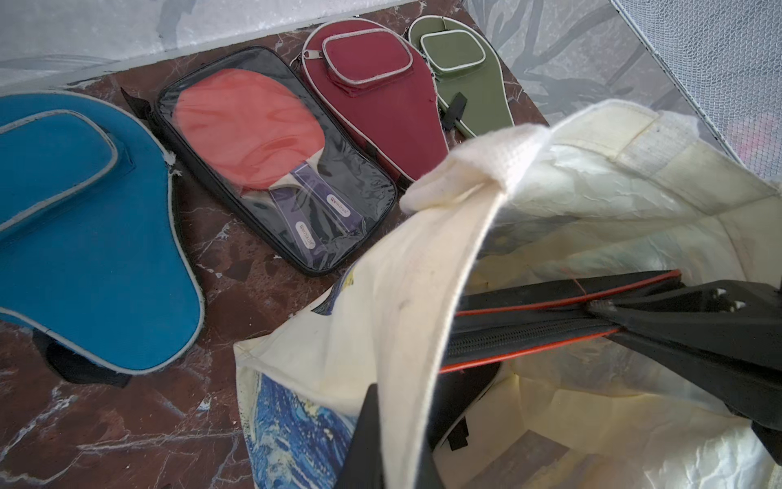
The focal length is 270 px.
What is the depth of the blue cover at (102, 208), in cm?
24.9
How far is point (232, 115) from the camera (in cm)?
32.8
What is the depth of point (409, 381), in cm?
6.6
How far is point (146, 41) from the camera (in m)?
0.348
